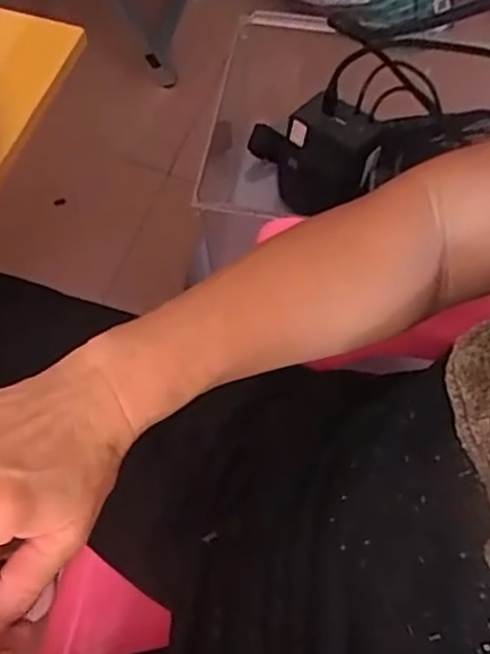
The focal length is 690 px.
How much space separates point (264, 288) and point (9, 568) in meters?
0.18

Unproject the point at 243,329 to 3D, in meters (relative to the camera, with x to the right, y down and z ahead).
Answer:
(-0.003, 0.001, 0.357)

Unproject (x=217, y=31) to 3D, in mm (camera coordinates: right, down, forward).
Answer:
(-55, -508, 1184)

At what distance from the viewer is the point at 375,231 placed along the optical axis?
37.2 centimetres

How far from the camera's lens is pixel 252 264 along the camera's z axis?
369mm

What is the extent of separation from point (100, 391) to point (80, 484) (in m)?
0.04

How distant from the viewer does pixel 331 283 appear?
370mm

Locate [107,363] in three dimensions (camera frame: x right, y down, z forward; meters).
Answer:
(-0.069, 0.018, 0.328)

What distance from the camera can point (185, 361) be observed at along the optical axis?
0.34m

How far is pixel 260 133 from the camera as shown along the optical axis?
2.225 ft

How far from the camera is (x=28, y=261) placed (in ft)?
3.15

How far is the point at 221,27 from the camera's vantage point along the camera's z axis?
119.2 cm

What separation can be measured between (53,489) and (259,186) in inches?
19.39

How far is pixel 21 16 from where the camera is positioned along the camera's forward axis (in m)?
0.52

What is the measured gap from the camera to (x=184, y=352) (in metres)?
0.34
